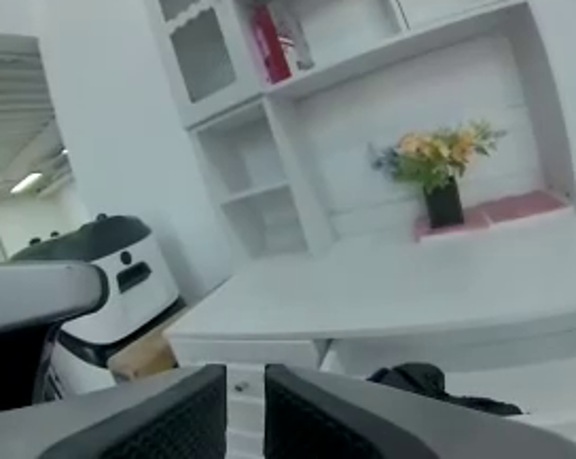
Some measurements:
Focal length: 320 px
The spot at x=295, y=47 sits 84.4 cm from the camera.
Looking through the camera, the spot at x=333, y=22 is about 90.8 cm away.
The distance between the lens and the spot at x=56, y=66 is 143.6 cm.
Comparing the spot at x=191, y=244 with the spot at x=541, y=53, the nearer to the camera is the spot at x=541, y=53.
Seen from the camera, the spot at x=447, y=182 lies at a depth of 77.5 cm.
